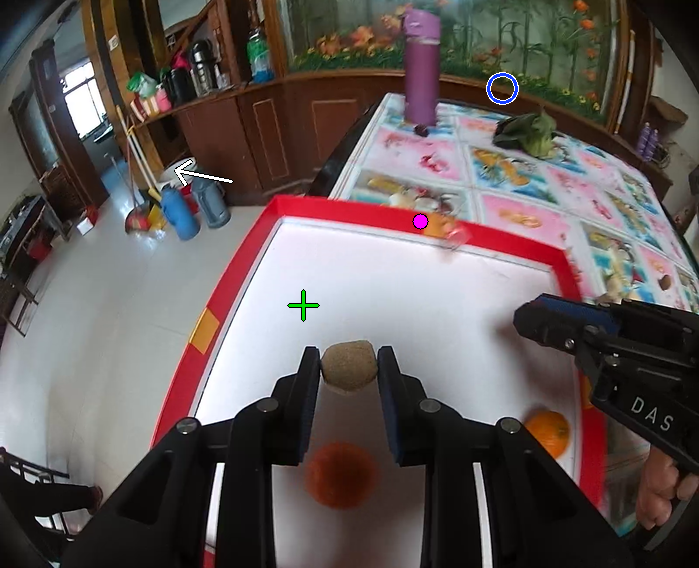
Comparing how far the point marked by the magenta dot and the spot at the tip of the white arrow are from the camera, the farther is the spot at the tip of the white arrow.
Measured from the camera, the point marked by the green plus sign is 0.18m away.
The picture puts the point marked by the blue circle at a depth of 0.82m.
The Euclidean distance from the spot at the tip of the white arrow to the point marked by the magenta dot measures 1.76m.
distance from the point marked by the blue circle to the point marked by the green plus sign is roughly 1.36m
